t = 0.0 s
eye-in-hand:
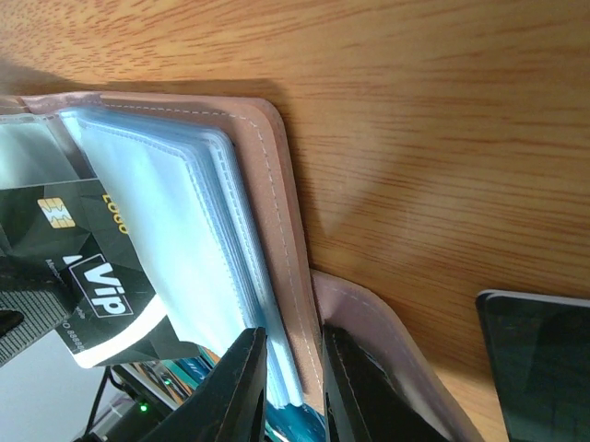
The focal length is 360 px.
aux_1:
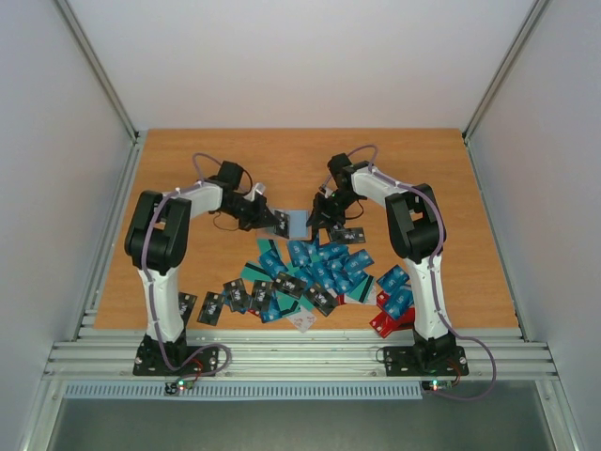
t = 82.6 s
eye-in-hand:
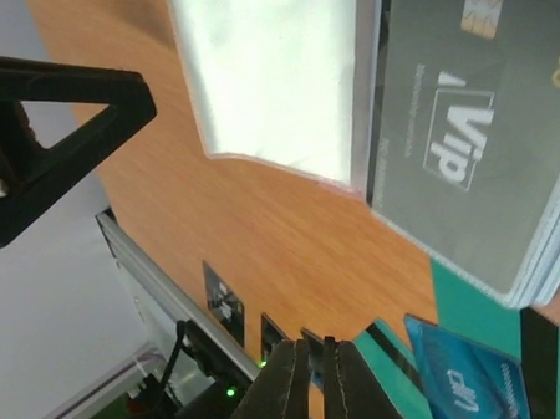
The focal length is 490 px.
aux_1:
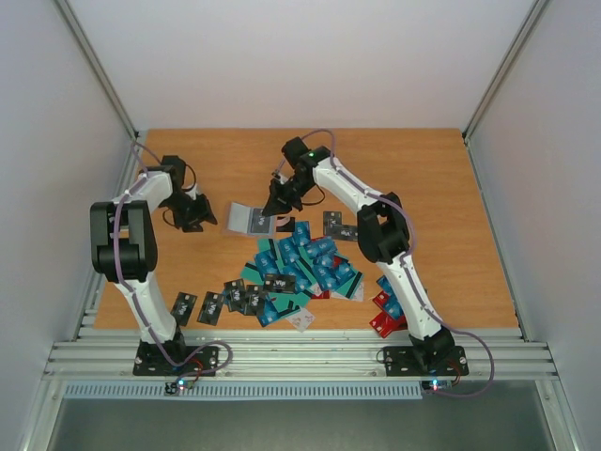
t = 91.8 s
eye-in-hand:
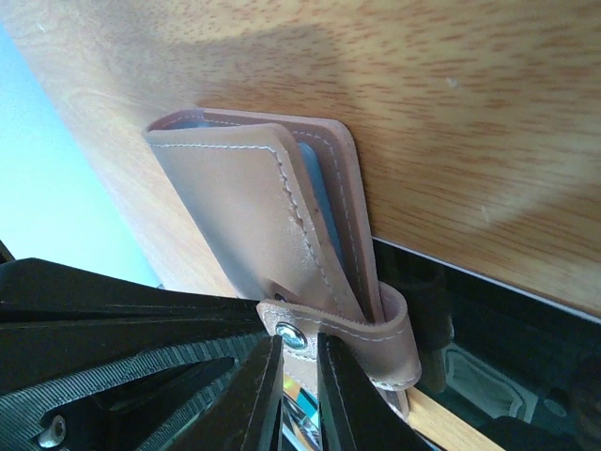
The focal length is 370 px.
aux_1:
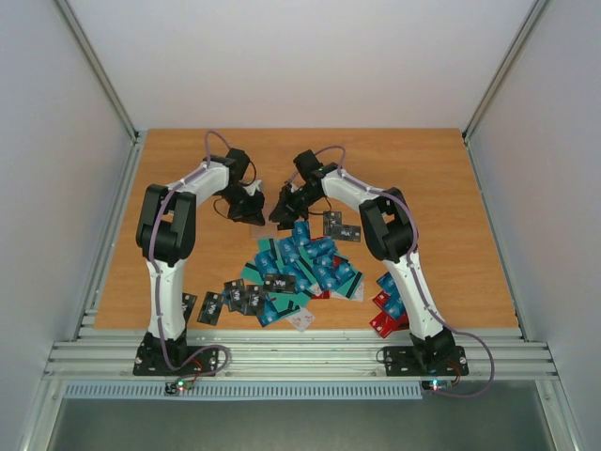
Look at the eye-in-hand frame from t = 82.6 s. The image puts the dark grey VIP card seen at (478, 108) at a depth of 116 millimetres.
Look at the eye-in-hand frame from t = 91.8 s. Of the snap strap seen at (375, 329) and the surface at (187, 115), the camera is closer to the snap strap seen at (375, 329).
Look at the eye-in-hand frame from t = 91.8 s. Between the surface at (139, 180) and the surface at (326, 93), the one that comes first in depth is the surface at (326, 93).
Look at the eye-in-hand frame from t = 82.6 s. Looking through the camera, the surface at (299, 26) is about 148 millimetres away.
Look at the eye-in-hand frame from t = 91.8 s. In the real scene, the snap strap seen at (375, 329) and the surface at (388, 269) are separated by 14 millimetres, point to point.
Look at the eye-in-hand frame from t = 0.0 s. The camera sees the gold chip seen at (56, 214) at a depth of 120 millimetres.
